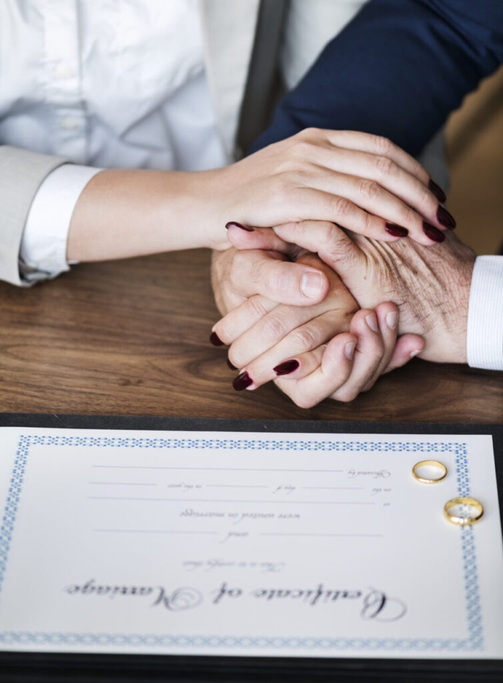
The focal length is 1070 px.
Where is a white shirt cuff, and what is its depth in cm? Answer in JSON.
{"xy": [52, 221], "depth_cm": 66.3}
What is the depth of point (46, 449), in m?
0.554
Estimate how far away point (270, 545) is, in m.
0.513
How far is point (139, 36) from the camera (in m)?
0.752
